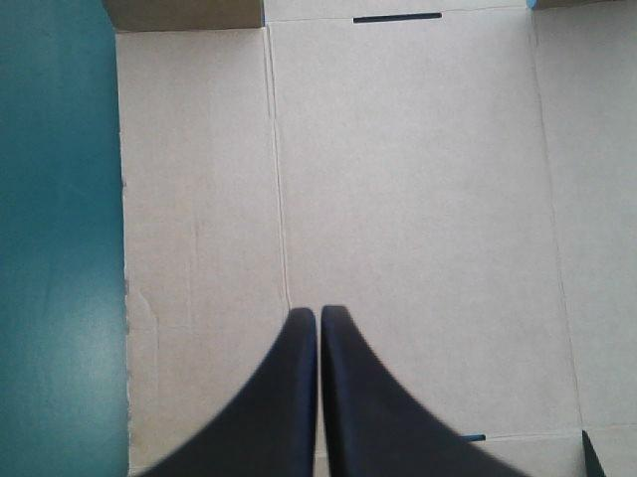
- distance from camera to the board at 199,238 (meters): 0.323
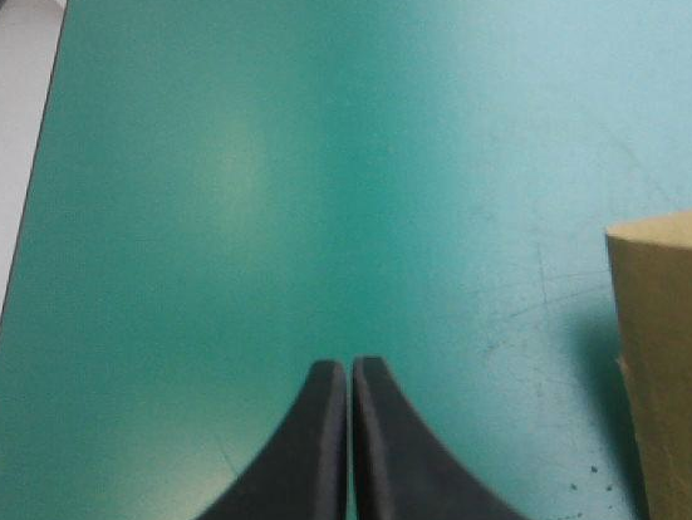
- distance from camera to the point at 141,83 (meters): 0.463
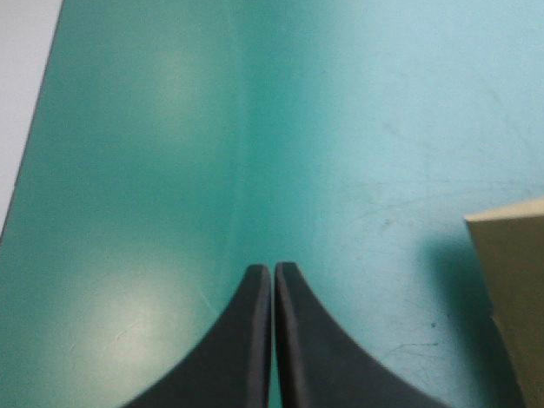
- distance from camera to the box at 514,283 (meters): 0.251
